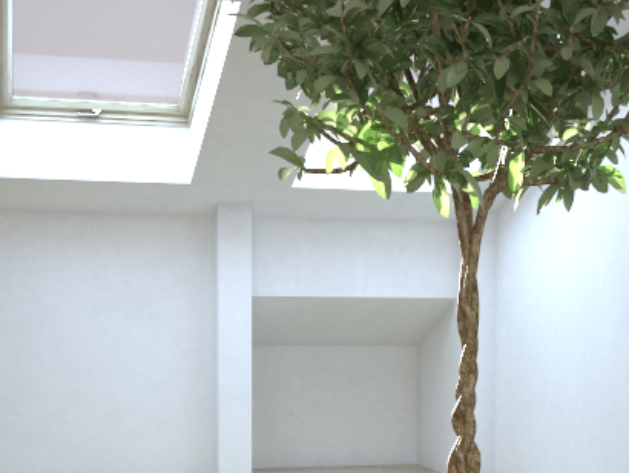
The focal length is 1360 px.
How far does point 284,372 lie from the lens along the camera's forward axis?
30.6 ft

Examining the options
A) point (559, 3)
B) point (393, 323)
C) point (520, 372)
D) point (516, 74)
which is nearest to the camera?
point (516, 74)

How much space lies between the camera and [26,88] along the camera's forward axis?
767cm

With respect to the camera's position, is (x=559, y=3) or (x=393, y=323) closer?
(x=559, y=3)

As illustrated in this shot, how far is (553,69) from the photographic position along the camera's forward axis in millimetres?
2204

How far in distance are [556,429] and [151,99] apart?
2.94 metres

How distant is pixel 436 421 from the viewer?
9.09 meters

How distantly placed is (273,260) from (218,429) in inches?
43.2

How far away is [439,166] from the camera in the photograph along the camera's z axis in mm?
2164

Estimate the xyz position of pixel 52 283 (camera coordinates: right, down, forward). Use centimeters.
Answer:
(-153, 29, 818)

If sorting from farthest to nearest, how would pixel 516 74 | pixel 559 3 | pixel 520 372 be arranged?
pixel 520 372
pixel 559 3
pixel 516 74

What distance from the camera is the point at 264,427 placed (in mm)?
9270

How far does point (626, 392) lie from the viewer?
22.3ft

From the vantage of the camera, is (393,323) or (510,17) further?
(393,323)

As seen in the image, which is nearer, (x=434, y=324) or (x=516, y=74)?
(x=516, y=74)

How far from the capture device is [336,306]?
343 inches

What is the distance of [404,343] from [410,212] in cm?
128

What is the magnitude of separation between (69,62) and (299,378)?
9.52ft

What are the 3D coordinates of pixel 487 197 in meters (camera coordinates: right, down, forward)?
(0.29, -0.07, 2.31)

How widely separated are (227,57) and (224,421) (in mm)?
2429

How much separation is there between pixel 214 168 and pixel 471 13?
5607 mm

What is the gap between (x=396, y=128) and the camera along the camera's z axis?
213cm

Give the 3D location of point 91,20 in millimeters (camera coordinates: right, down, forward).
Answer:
(-1106, -1060, 7118)
